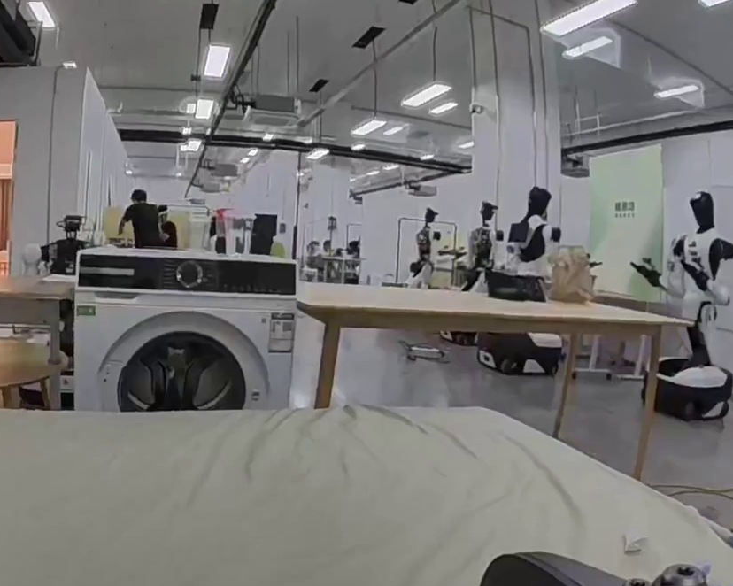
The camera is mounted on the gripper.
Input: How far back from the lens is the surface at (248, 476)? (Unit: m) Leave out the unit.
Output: 0.62
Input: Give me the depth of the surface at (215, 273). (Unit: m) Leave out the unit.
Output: 1.24
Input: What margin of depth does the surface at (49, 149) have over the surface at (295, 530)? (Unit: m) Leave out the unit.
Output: 4.56
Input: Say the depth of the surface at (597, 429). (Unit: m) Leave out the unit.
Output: 2.89
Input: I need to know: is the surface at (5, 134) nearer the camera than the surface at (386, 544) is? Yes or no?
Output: No
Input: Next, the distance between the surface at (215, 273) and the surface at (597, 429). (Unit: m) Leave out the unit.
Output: 2.61
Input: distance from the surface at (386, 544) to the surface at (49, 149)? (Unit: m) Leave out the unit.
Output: 6.26
